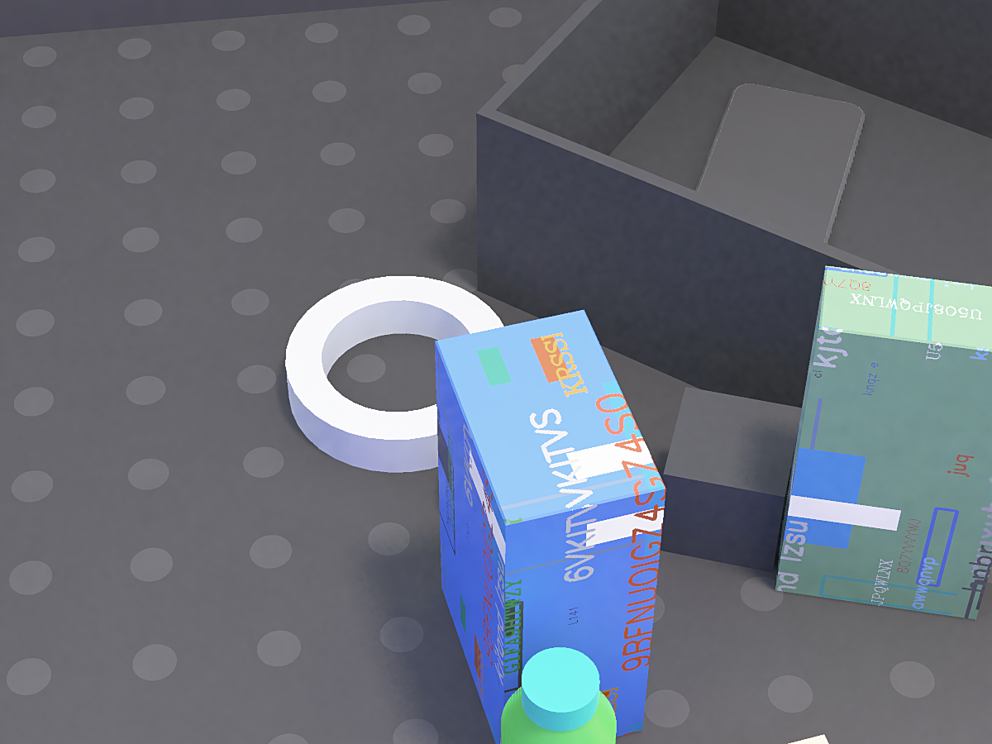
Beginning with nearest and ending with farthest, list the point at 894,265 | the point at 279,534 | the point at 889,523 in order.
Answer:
the point at 889,523 < the point at 279,534 < the point at 894,265

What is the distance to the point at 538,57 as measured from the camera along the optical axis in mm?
1018

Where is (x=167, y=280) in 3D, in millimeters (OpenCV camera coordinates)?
(-173, -48, 1081)

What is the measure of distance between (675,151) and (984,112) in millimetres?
173

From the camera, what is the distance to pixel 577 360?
0.816 metres

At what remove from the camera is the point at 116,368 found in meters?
1.038

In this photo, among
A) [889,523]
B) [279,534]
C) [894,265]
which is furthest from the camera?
[894,265]

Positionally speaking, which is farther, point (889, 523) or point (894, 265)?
point (894, 265)

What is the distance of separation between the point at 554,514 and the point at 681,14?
475 mm

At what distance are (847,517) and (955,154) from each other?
0.328m

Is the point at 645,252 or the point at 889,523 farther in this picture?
the point at 645,252

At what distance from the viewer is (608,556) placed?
792 millimetres

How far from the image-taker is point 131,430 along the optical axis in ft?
3.312

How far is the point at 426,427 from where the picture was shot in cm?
97.9

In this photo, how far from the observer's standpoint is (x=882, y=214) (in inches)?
43.81

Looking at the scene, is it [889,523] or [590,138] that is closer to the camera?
[889,523]

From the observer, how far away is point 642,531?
0.787m

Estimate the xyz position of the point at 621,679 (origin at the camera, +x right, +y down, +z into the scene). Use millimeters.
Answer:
(52, 128, 857)

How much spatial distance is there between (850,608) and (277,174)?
0.409 metres

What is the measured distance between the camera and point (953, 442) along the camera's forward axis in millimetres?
850

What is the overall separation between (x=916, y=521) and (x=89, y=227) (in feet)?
1.569

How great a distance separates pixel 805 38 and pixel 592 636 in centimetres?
48.4

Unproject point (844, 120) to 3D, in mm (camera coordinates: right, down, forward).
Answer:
(195, -141, 1154)
